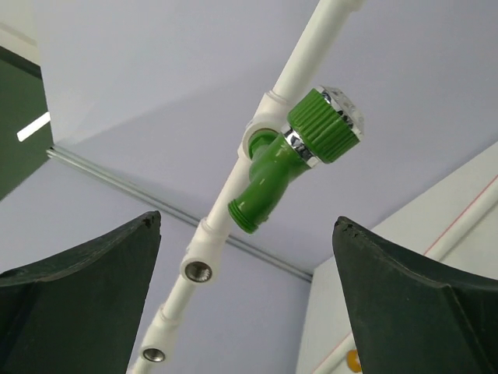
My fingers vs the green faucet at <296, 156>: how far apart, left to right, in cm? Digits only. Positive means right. +2.9
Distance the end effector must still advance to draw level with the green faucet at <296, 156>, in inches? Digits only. 1.6
